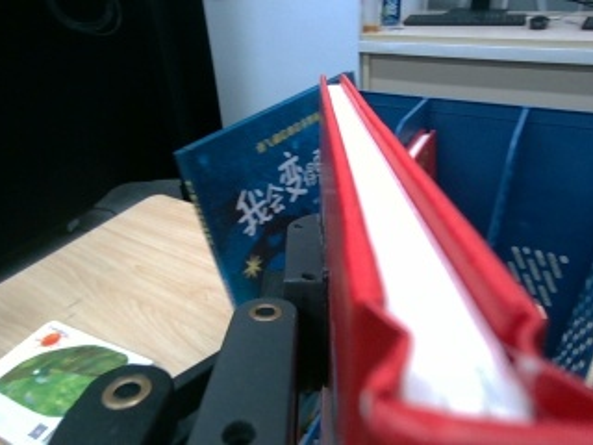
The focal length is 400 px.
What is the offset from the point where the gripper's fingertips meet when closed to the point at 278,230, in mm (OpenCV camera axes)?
(-26, 0, 210)

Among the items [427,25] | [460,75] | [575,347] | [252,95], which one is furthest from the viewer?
[252,95]

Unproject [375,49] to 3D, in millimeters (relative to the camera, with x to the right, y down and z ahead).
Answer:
(286, -628, 1445)

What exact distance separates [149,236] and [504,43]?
47.71 inches

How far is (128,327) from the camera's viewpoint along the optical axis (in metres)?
0.531

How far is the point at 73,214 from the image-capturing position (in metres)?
1.755

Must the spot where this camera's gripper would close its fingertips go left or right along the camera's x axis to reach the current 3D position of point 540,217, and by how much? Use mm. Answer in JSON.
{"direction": "right", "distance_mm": 211}

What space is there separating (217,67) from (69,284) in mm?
1514

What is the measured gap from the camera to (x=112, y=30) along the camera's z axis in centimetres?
156.3

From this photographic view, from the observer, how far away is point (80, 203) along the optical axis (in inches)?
69.51

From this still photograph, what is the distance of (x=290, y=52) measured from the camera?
1.644 meters

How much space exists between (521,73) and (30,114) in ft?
5.499

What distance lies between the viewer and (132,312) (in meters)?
0.552

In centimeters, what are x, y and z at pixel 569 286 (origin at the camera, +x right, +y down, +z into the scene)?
(26.4, 6.2, 37.7)

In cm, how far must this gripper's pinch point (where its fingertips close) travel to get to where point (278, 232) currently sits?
21.2

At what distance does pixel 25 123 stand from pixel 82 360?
51.77 inches

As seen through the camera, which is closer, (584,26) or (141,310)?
(141,310)

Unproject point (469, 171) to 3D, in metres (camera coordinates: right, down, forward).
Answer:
(0.163, -0.048, 0.371)

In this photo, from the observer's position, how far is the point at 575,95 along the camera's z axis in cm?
119.8

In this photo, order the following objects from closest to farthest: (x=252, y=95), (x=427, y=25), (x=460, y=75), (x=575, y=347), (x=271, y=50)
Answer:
(x=575, y=347)
(x=460, y=75)
(x=427, y=25)
(x=271, y=50)
(x=252, y=95)

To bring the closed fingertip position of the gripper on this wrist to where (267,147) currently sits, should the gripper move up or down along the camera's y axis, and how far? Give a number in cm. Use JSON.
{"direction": "up", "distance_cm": 6.3}

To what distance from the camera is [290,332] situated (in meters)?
0.072

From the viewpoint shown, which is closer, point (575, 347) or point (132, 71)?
point (575, 347)

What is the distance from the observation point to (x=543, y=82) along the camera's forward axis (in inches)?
48.21

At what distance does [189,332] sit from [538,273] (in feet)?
1.326

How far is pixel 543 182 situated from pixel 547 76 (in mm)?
1115

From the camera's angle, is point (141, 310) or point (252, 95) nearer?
point (141, 310)
